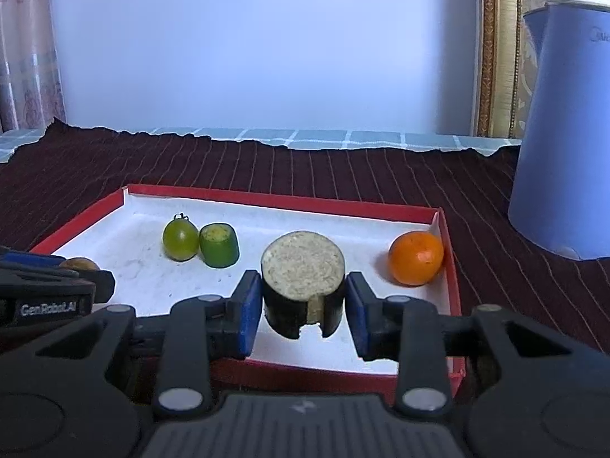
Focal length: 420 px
Q1. The green tomato width (centimetres)?
A1. 3.5

Q2. Compute the norm of the vector from the orange near (416, 257) to the red-rimmed white tray near (451, 271). Use centimetres.
A2. 2.9

Q3. For the green tomato and the red-rimmed white tray, which is farther from the camera?
A3. green tomato

Q4. Estimate the distance that separates the blue electric kettle near (606, 148) and the green tomato near (181, 239). Use centimetres.
A4. 36.8

